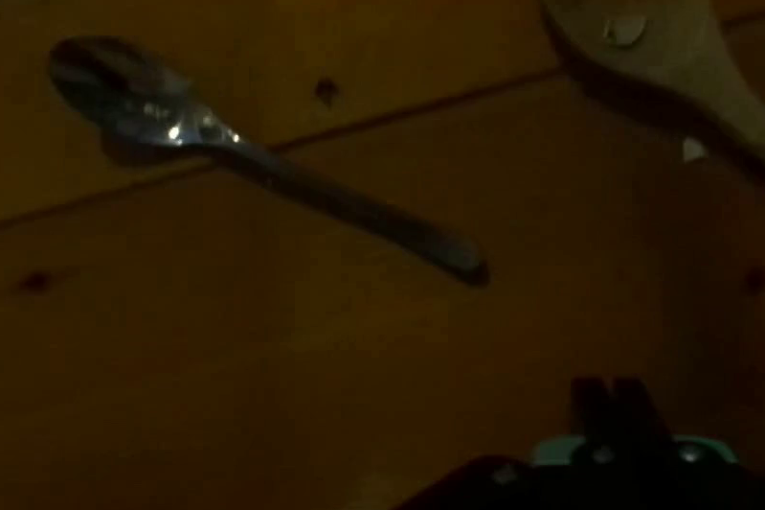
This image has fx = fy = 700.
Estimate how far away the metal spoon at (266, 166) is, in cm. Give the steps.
Physical size: about 18.1 cm
Opposite edges: (51, 51), (485, 283)
Apparent size = sqrt((485 - 51)^2 + (283 - 51)^2) = 492 px
Depth = focal length * physical size / apparent size = 700 * 18.1 / 492 = 25.8 cm
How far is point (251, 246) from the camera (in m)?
0.286
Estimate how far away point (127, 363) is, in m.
0.290
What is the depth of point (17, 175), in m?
0.275
